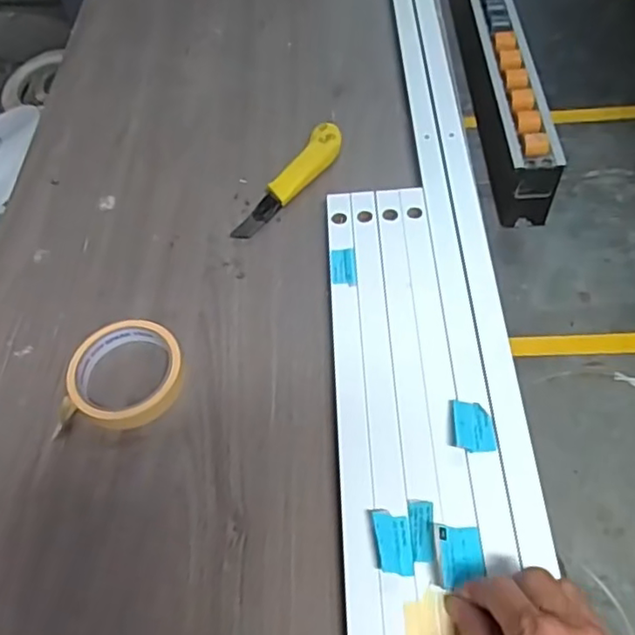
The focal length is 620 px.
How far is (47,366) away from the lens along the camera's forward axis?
55.3 cm

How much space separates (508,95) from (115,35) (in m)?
0.52

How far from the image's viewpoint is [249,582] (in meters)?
0.43

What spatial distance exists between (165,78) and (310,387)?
47.1 cm

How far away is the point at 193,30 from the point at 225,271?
414 mm

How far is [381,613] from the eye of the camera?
1.310ft

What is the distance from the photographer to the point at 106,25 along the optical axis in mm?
844

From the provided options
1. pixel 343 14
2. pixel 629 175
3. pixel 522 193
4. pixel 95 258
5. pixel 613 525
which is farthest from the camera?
pixel 629 175

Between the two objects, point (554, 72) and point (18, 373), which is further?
point (554, 72)

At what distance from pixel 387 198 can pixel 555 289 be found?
3.728ft

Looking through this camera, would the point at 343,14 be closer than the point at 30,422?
No

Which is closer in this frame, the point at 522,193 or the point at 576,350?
the point at 522,193

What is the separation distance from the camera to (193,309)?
571 mm

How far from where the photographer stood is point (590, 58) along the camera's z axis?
2091 mm

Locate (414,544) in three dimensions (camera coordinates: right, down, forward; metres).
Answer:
(0.066, 0.154, 0.420)

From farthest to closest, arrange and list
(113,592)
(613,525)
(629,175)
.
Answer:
(629,175) → (613,525) → (113,592)

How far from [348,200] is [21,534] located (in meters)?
0.40

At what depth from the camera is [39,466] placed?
0.50 meters

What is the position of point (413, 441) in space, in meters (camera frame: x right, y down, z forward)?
(0.071, 0.093, 0.464)

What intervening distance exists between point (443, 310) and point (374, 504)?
17.6cm

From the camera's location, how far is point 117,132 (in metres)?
0.72

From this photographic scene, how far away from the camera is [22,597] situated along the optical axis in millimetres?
437

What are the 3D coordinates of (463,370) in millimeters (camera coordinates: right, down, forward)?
(116, 42, 492)
